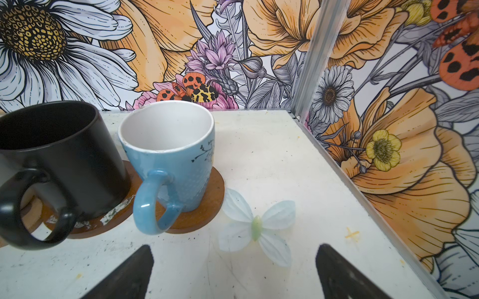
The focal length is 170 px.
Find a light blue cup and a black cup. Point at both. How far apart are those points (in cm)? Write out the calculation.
Light blue cup: pixel (167, 132), depth ~ 19.2 cm
Black cup: pixel (60, 156), depth ~ 13.9 cm
Offset across the image ~ 7.1 cm
Depth offset = 19.2 - 13.9 = 5.3 cm
Straight-line distance = sqrt(offset across the image**2 + depth offset**2) = sqrt(7.1**2 + 5.3**2) = 8.9 cm
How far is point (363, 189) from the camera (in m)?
0.329
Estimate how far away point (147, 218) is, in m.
0.114
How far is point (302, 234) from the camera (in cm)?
21.2
